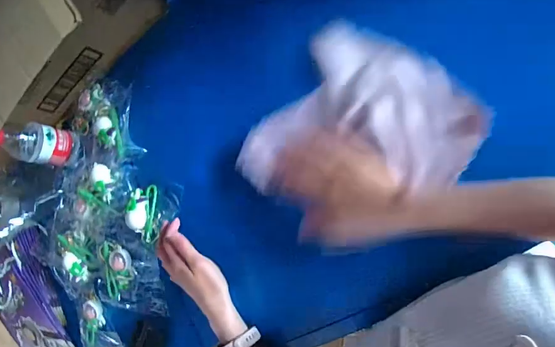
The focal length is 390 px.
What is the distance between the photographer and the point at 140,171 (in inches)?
21.99

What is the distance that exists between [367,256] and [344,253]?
26mm

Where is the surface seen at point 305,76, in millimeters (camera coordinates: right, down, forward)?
(32, -118, 463)

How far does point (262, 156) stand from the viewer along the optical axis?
0.466 m

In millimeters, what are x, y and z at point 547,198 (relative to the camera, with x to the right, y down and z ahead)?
(247, 18, 294)

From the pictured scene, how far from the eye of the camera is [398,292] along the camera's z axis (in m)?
0.390

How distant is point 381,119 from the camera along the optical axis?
0.409 meters

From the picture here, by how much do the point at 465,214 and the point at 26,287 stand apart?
2.366 feet

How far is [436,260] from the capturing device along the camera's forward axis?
0.366 m

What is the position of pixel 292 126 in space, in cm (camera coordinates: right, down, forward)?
(1.7, -5.5, 45.7)

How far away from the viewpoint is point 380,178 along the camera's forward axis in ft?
1.270

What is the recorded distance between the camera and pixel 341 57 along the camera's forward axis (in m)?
0.448

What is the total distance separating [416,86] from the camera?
1.345 feet

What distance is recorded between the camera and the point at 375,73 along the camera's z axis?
1.402ft
